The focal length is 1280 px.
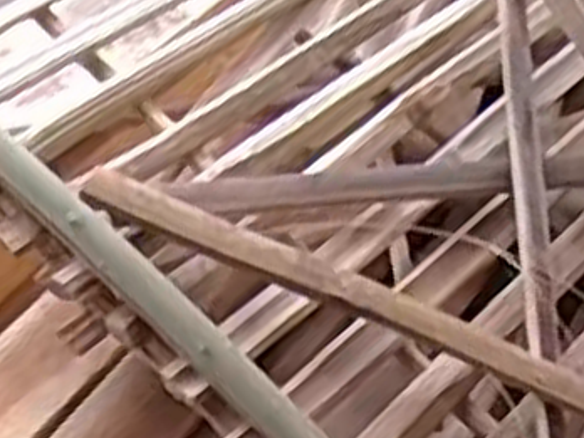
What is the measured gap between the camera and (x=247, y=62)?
28.57 inches

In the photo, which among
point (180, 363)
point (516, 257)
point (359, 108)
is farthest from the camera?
point (359, 108)

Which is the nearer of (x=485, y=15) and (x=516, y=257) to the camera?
(x=516, y=257)

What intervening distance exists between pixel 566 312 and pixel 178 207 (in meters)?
0.204

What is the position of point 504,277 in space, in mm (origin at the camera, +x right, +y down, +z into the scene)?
(107, 30, 641)

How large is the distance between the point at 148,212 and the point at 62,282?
5.2 cm

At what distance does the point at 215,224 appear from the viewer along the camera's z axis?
603 mm

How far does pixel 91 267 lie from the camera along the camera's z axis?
588 millimetres

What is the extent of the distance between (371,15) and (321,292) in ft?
0.660

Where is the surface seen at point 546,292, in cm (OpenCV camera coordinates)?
(12.5, 3.6, 62.9)

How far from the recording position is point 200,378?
22.46 inches

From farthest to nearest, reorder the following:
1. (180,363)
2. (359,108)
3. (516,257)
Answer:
(359,108) > (516,257) > (180,363)

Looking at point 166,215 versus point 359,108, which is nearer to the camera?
point 166,215

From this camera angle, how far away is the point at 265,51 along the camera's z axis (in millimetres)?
737

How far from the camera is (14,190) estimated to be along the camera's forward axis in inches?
23.78

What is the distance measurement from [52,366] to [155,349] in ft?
0.187

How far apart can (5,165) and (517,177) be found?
261 mm

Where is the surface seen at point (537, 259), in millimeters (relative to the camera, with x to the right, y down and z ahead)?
(124, 20, 642)

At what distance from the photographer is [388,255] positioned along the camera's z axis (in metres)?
0.670

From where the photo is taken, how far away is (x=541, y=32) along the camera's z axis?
764mm

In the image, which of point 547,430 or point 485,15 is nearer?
point 547,430

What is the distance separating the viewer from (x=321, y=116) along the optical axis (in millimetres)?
694

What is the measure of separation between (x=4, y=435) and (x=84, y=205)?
0.366ft
